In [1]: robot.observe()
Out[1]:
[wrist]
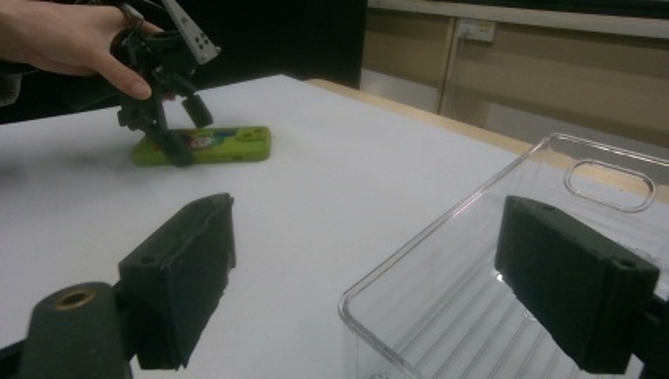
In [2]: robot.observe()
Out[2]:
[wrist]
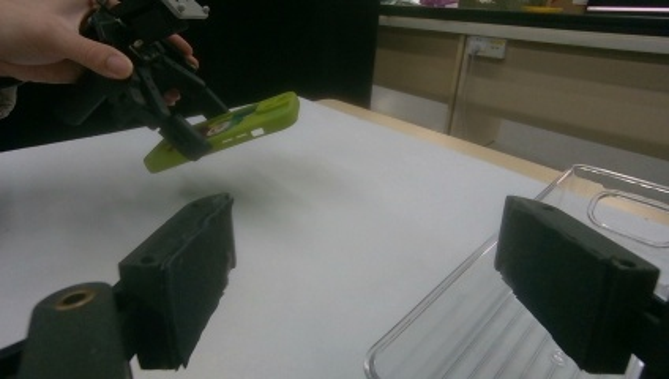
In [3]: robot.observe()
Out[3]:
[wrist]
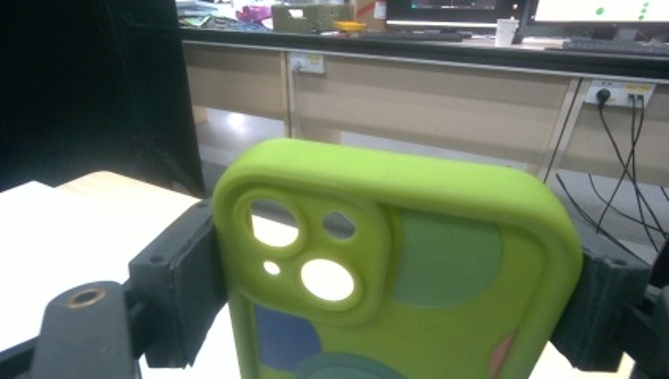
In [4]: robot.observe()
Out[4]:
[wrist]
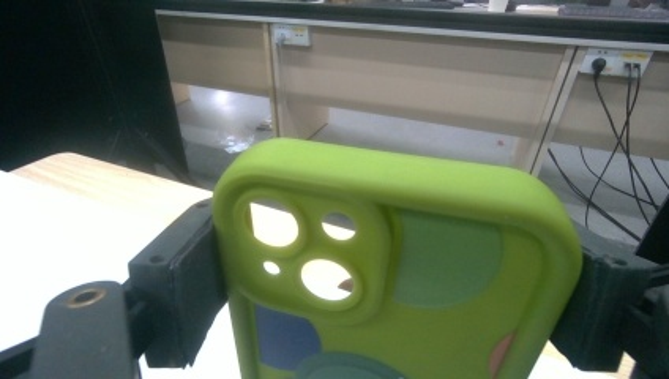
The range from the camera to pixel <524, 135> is 1361 millimeters.
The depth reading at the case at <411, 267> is 74 millimeters.
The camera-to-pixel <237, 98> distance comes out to 2664 millimeters.
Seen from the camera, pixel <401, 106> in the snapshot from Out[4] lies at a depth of 1499 millimeters.
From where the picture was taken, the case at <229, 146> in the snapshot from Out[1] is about 390 millimeters away.
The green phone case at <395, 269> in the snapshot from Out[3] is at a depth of 75 millimeters.
